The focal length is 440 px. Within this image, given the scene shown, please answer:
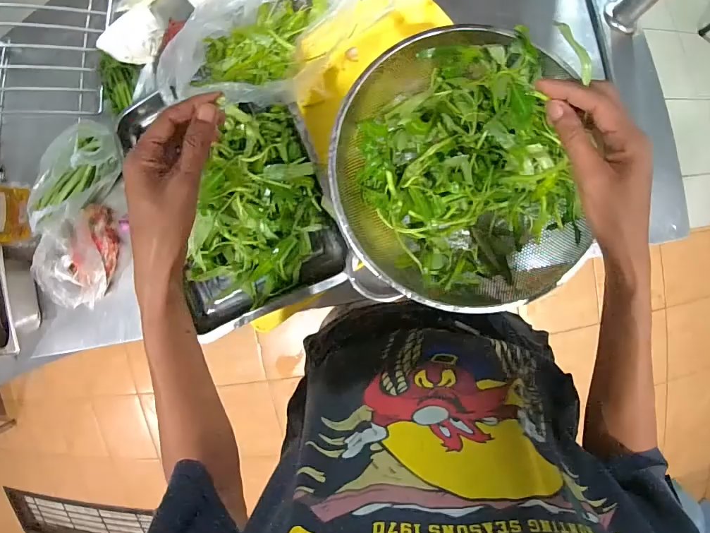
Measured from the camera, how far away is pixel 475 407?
0.336 m

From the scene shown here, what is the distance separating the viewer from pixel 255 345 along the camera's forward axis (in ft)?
4.785

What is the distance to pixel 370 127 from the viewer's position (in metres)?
0.470

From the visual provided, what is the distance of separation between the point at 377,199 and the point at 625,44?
17.56 inches

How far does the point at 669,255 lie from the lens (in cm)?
127.1

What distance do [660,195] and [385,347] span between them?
1.456 ft

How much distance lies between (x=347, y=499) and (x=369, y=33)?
521mm

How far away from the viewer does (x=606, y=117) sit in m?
0.241

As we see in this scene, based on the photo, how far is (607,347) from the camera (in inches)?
12.45

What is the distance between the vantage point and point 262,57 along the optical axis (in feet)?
1.495

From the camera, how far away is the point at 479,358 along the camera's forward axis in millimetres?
413

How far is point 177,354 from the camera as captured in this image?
12.53 inches

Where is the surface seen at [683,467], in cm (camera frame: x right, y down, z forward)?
(134.4, 81.9, 125.9)

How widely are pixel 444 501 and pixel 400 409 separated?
0.107m

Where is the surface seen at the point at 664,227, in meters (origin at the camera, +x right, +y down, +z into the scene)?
(0.432, -0.060, 0.494)

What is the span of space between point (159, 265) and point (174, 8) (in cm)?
48.8

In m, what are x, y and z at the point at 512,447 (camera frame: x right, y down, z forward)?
(0.113, 0.131, 0.280)
